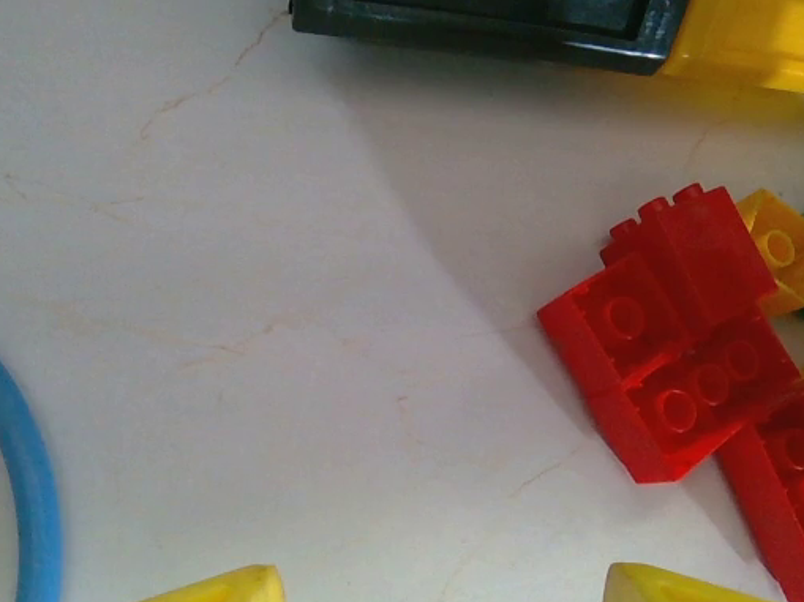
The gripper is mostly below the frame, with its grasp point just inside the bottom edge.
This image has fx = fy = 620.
(1) would 30cm of forward travel leave the gripper short of the black bin at 482,21
Solution: no
(2) If you want to line up with the black bin at 482,21, is it a left or a right move?
Solution: right
(3) In the wrist image, what vertical offset does the black bin at 482,21 have from the end effector's pointing axis?
Solution: Target offset 8.4cm up.
